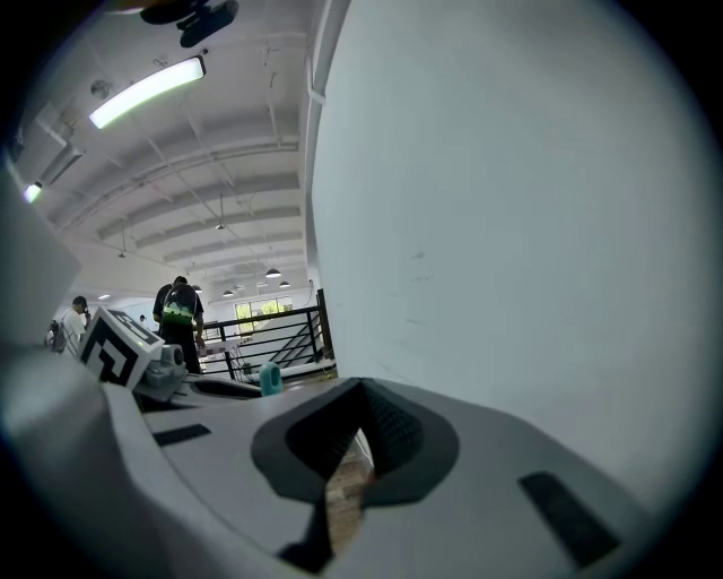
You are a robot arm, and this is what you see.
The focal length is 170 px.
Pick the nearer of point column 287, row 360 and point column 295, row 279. Point column 287, row 360.
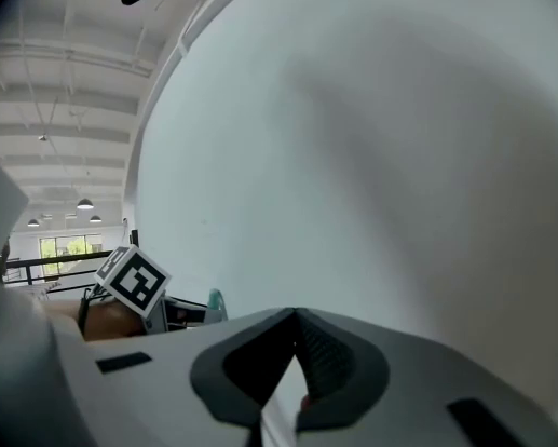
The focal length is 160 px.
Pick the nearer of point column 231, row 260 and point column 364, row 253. Point column 364, row 253.
